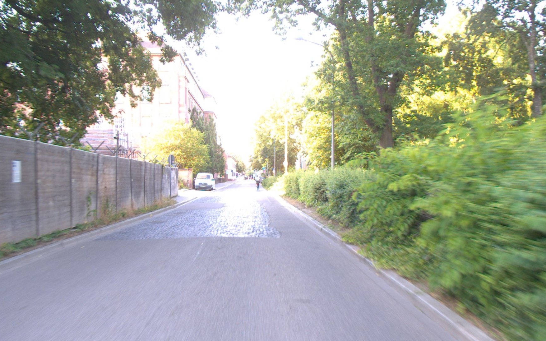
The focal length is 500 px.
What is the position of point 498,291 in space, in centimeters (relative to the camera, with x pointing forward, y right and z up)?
(483, 216, -110)

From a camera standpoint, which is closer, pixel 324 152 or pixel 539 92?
pixel 539 92

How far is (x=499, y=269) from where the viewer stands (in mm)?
4773

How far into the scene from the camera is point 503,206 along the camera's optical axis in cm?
459

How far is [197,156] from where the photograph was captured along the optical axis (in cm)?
5979

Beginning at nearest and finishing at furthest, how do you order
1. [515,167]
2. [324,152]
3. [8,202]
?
[515,167]
[8,202]
[324,152]

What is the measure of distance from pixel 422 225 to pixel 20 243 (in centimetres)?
792

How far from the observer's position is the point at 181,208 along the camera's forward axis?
30.3 meters

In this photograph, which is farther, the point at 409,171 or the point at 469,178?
the point at 409,171

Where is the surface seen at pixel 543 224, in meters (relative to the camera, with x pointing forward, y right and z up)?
(3.47, 1.86, -0.36)

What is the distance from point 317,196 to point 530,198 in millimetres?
19193

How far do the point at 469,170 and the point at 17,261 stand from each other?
8237 millimetres

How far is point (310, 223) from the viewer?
58.0ft

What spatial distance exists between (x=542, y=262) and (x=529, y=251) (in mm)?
714

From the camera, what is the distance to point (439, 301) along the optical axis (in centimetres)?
612

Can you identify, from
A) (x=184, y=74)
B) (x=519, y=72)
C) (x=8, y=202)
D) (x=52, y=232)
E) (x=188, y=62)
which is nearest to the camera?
(x=8, y=202)

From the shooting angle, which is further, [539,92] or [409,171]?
[539,92]

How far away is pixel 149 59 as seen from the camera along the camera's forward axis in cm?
1921

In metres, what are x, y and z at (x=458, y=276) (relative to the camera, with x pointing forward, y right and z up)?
(4.90, 1.81, -0.99)

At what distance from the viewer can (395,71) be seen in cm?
2267

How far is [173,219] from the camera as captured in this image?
2127 cm

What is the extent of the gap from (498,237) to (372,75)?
23126mm

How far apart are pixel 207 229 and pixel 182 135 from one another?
146 ft
